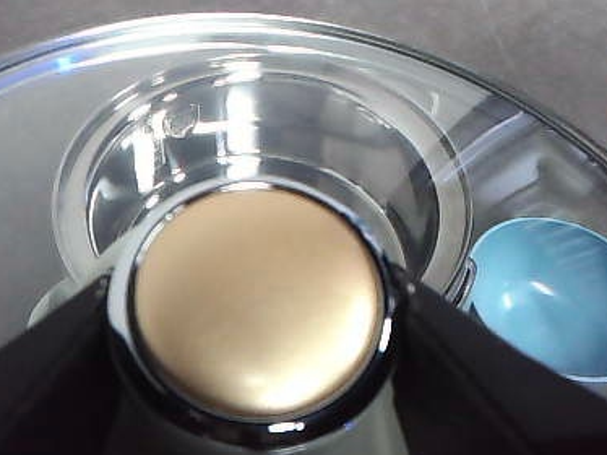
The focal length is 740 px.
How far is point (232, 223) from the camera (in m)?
0.11
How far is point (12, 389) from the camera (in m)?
0.09
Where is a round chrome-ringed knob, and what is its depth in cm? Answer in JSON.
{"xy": [258, 298], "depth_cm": 10.3}
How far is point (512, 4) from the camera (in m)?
0.75
